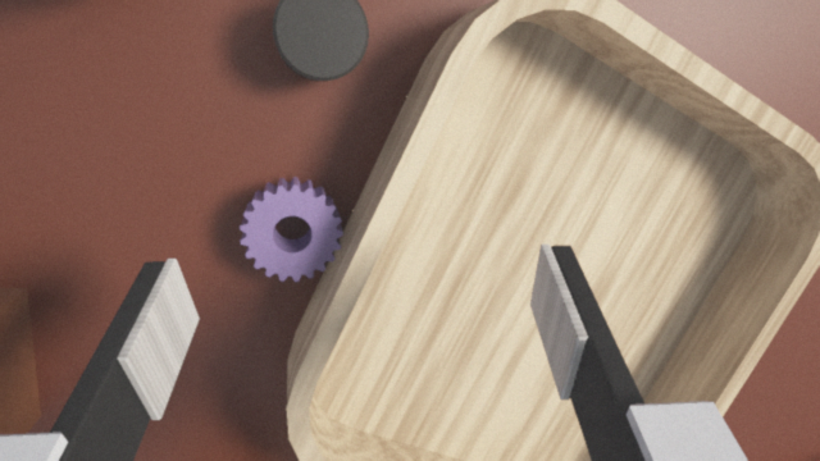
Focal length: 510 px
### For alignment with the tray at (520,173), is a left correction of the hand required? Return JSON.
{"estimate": false}

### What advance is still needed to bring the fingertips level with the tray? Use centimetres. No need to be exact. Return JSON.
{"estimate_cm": 7}

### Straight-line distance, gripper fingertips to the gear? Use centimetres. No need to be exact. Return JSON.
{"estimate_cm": 5}

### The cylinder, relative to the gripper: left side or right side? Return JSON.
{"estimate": "left"}

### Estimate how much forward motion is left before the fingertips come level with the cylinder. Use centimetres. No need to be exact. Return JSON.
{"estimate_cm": 6}

